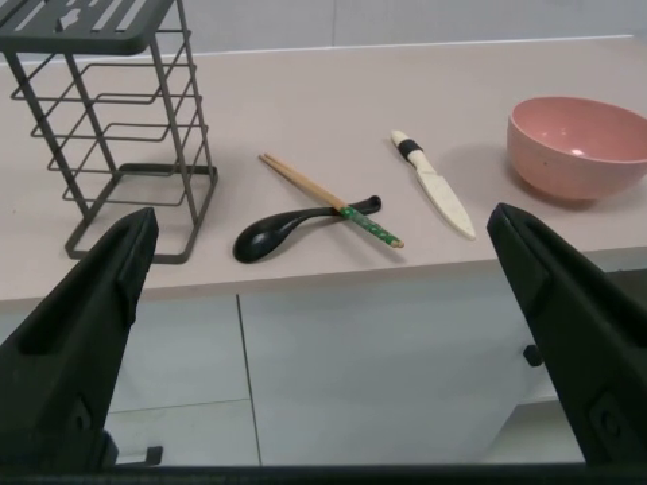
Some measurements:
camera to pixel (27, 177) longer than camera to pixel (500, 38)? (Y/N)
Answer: N.
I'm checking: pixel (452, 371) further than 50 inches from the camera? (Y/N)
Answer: N.
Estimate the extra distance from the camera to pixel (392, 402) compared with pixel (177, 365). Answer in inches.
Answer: 5.2 inches more distance.
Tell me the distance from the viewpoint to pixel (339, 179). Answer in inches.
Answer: Somewhere near 20.1 inches.
